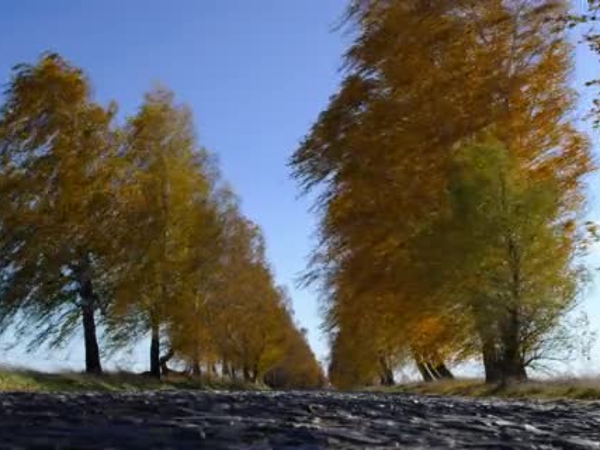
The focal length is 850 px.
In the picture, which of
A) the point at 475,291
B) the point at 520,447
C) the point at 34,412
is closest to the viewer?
the point at 520,447

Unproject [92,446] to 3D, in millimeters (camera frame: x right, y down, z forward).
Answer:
(-1118, 1191, 4638)

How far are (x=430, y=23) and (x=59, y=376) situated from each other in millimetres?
12463

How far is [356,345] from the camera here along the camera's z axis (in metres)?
25.3

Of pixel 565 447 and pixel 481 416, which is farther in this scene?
pixel 481 416

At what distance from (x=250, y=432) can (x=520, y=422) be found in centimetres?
258

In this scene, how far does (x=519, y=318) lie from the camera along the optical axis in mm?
17978

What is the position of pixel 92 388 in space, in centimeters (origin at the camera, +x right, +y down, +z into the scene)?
(-497, 391, 2060)

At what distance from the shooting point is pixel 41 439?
4.86 metres

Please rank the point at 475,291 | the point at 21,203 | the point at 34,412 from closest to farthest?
the point at 34,412 → the point at 475,291 → the point at 21,203

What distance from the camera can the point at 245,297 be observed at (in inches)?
1289

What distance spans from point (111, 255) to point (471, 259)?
463 inches

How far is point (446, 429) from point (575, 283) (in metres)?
12.5

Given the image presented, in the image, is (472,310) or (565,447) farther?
(472,310)

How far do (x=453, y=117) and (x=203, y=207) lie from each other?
1072cm

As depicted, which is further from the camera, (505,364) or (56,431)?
(505,364)

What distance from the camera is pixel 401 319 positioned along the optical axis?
20632mm

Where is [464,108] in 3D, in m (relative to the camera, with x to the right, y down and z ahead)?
(3.88, -2.74, 20.04)

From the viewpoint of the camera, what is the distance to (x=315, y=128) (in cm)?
2295

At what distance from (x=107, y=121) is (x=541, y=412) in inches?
791

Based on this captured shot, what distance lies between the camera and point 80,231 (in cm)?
2490

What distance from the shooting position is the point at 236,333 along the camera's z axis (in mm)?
38524

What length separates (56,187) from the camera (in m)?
25.0
